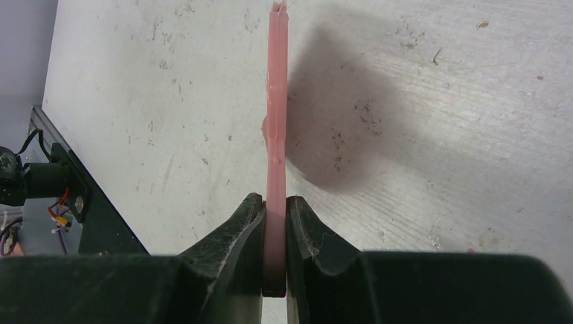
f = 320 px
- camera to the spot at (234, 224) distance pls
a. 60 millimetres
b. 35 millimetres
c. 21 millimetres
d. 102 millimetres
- d. 102 millimetres
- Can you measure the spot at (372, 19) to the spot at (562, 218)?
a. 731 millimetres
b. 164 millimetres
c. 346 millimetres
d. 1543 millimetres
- b. 164 millimetres
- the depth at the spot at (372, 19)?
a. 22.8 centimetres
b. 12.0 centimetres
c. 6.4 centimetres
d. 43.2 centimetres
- a. 22.8 centimetres
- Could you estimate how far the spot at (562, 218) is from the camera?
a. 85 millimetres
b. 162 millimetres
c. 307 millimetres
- b. 162 millimetres
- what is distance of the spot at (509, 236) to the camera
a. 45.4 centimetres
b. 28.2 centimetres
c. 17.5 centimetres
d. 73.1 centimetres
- c. 17.5 centimetres
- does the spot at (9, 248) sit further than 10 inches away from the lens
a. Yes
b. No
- a. Yes
